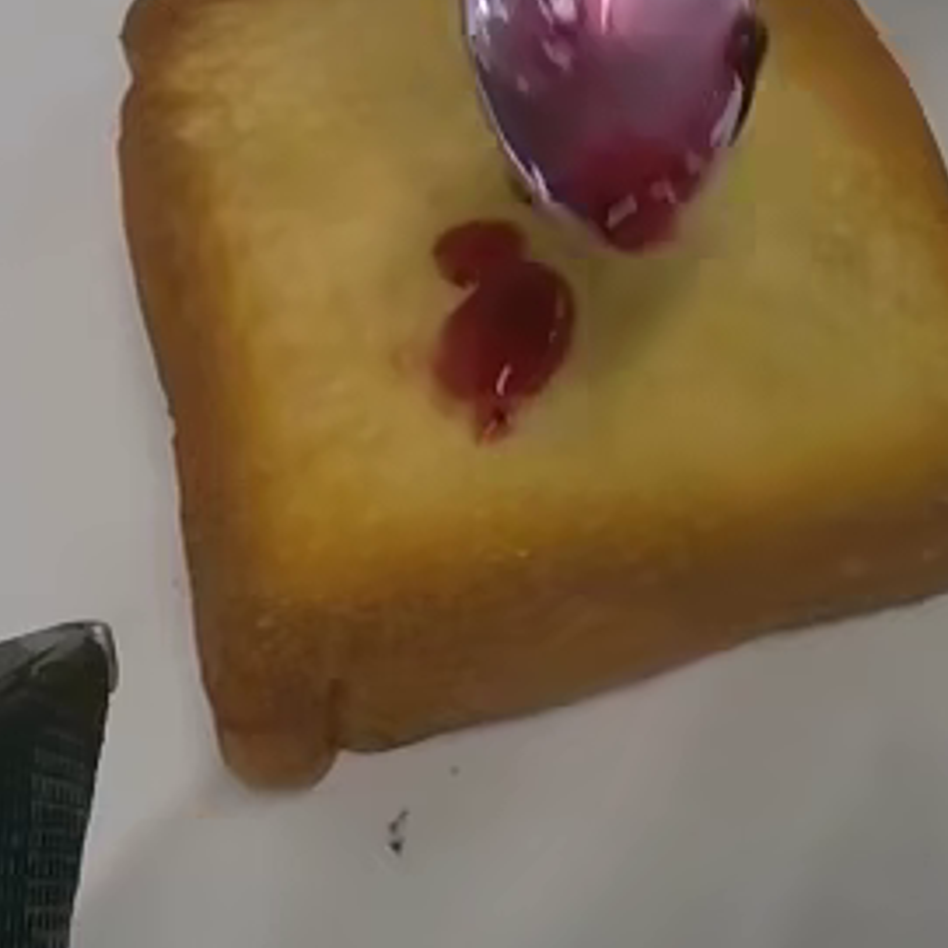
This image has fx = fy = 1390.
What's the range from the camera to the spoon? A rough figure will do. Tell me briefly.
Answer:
I'd say 12 cm.
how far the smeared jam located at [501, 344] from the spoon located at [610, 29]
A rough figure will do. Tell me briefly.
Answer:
Best guess: 5 cm.
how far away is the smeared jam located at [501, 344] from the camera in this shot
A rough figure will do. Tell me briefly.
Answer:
Around 16 cm.
